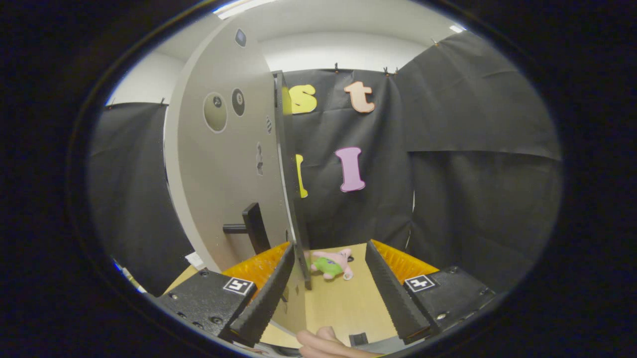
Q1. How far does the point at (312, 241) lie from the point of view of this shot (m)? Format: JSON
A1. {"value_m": 1.093}

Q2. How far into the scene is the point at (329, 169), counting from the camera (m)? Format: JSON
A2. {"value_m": 0.988}

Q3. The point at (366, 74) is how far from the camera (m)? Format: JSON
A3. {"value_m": 0.856}

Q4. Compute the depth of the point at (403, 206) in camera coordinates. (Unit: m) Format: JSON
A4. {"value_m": 1.045}

